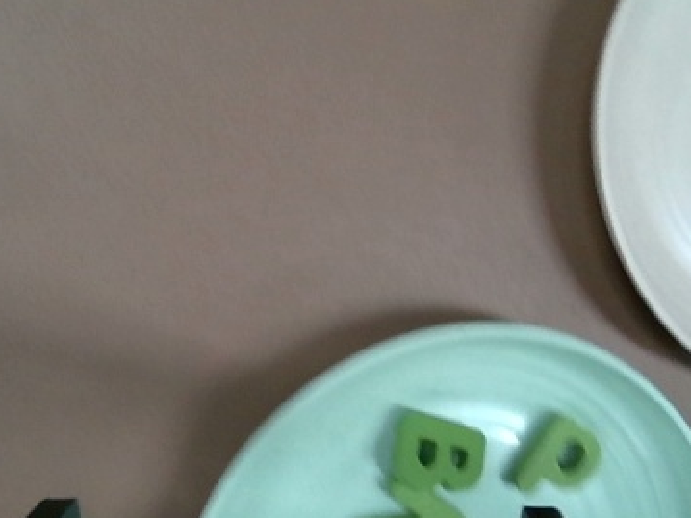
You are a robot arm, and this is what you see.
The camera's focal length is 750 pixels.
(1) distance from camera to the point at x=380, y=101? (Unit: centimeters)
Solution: 25.7 centimeters
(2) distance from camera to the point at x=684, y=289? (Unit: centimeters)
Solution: 27.8 centimeters
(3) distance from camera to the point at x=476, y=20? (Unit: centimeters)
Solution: 26.3 centimeters
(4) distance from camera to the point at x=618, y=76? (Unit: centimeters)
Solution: 26.5 centimeters
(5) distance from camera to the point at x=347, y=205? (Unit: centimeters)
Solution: 25.6 centimeters
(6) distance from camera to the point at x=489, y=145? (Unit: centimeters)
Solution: 26.6 centimeters
